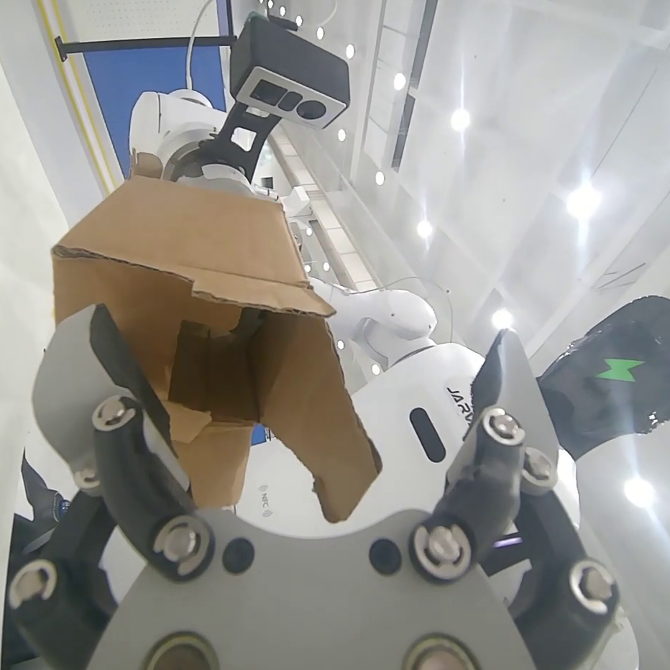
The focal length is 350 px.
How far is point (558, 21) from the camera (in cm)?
311.3
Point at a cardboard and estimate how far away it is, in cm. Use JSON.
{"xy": [201, 280], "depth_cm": 10.9}
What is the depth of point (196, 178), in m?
0.24
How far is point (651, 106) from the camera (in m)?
2.84
